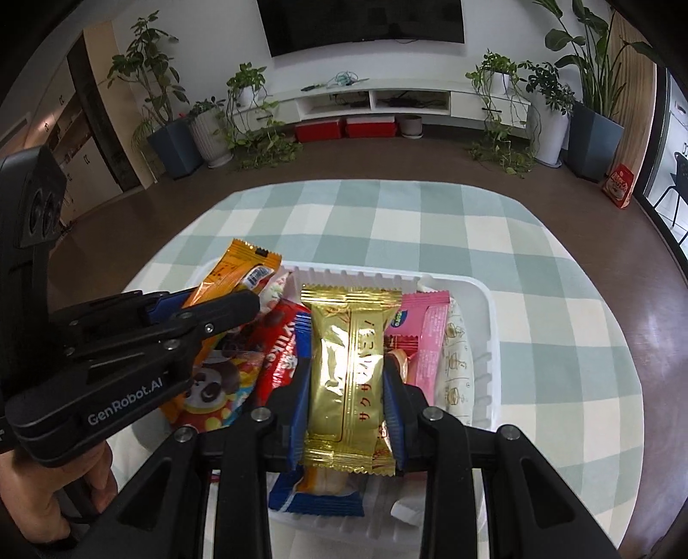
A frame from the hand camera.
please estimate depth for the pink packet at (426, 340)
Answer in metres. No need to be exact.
0.15 metres

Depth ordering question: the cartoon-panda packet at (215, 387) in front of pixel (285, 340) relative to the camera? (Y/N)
Y

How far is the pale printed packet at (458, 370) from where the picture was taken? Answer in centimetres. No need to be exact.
14 centimetres

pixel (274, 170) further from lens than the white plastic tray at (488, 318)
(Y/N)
Y

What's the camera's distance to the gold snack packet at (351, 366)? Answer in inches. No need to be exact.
4 inches

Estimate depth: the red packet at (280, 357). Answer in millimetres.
161 millimetres

